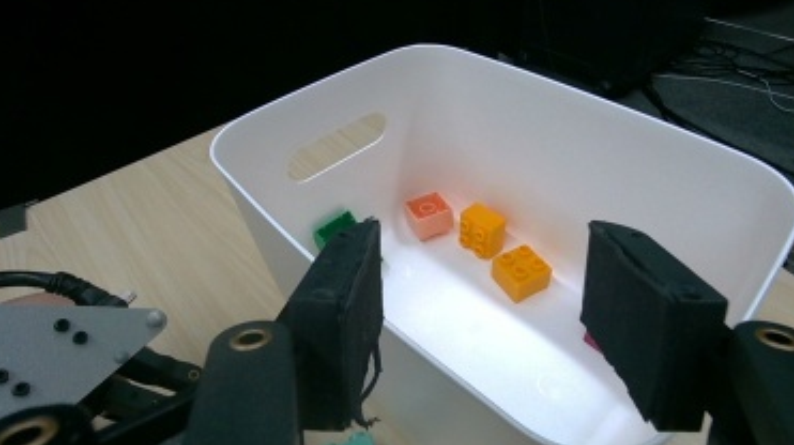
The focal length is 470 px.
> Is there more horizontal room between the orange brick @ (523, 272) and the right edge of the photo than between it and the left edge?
No.
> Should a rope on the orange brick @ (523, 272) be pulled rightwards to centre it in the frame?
No.
